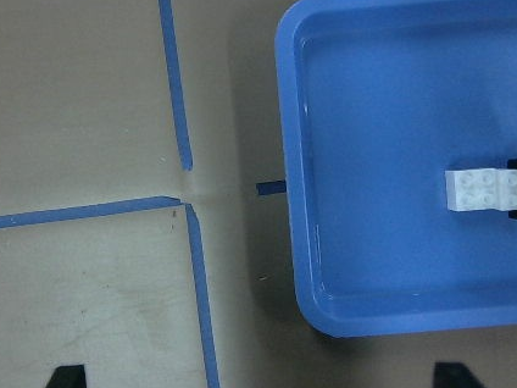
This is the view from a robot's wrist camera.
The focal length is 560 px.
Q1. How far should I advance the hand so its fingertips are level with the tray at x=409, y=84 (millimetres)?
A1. 311 millimetres

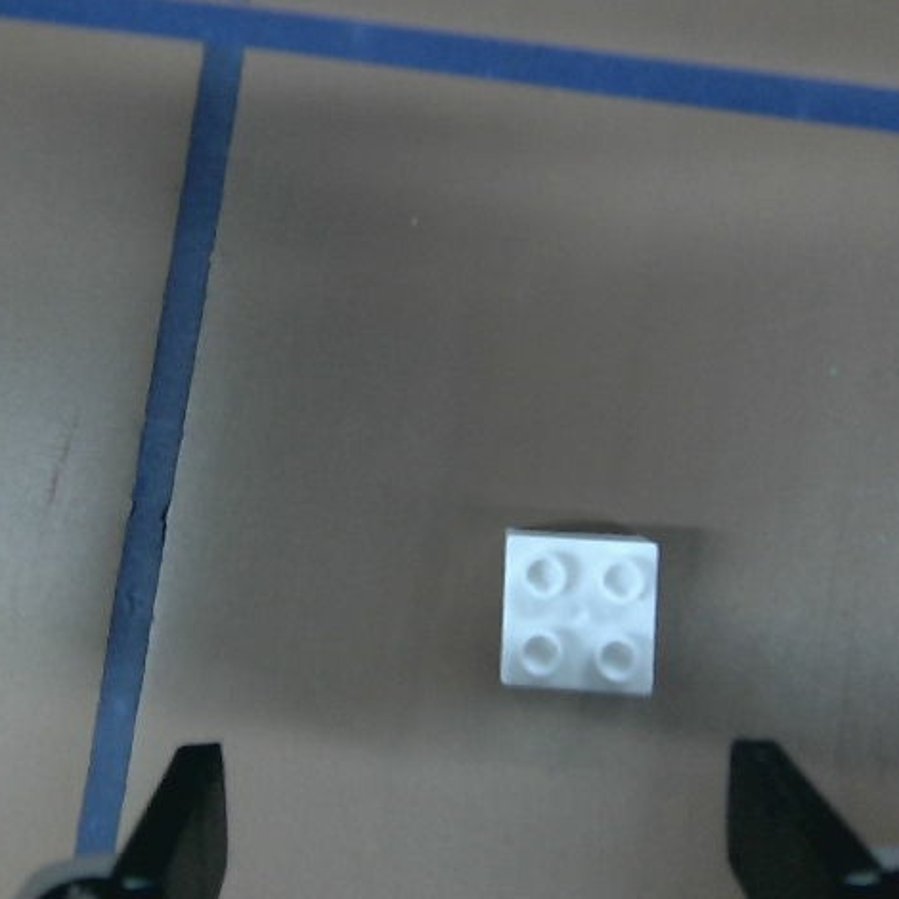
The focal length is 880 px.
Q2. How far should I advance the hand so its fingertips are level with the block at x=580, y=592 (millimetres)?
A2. 28 millimetres

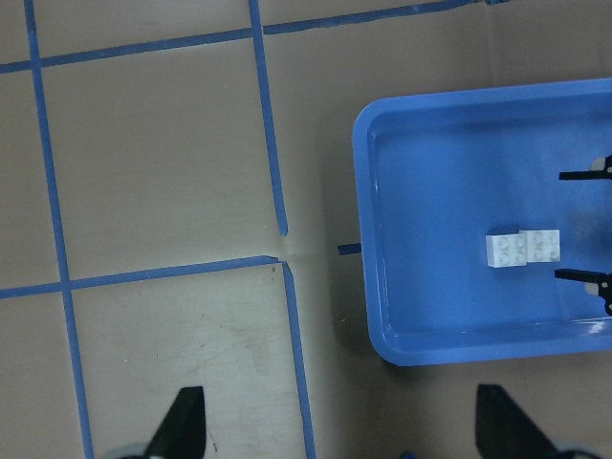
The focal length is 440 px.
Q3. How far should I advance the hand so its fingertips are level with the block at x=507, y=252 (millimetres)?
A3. 285 millimetres

